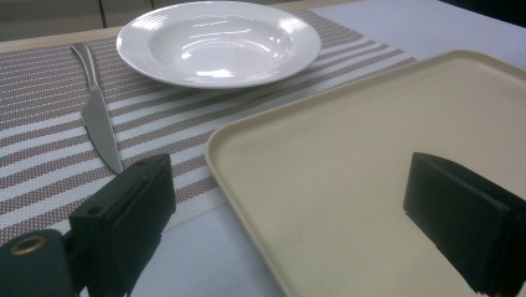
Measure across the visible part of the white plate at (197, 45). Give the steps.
Actual size ≈ 20.3 cm
Opposite edges: (117, 44), (320, 44)
Size in pixels = 320 - 117 = 203 px
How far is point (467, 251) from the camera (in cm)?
7.1
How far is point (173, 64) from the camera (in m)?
0.29
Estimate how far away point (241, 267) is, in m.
0.15
